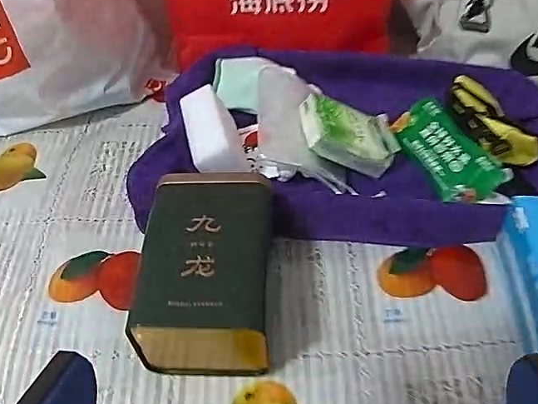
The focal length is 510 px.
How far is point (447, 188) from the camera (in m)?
0.40
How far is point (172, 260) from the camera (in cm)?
29.2
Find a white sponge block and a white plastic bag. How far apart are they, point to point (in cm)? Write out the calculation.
White sponge block: pixel (210, 128), depth ~ 38.0 cm
White plastic bag: pixel (21, 31), depth ~ 36.8 cm
Gap in the image plane ~ 19.2 cm
Depth gap = 38.0 - 36.8 = 1.2 cm
Total distance = sqrt(gap in the image plane**2 + depth gap**2) = sqrt(19.2**2 + 1.2**2) = 19.2 cm
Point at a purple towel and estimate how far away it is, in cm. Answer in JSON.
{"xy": [372, 83], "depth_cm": 51.1}
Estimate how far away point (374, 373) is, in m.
0.31
